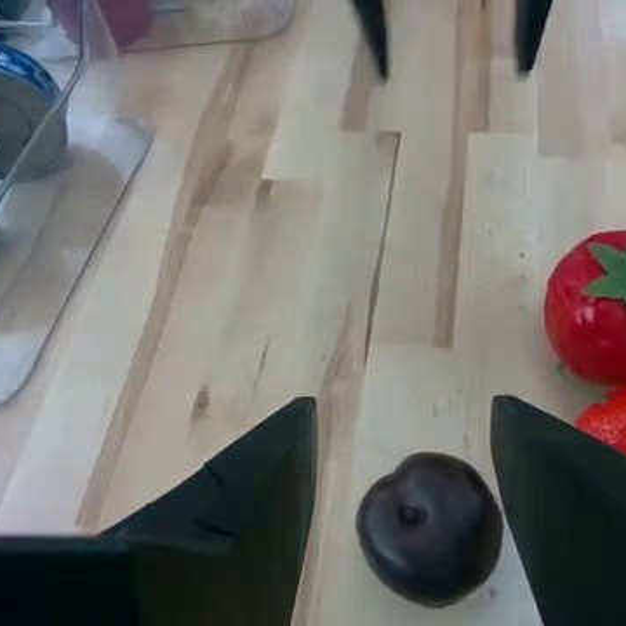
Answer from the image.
After a horizontal flip of this photo, the tomato at (623,289) would be on which side of the gripper: right or left? -> Left
Would shoving the tomato at (623,289) leftward bring it closer to the middle of the picture? -> Yes
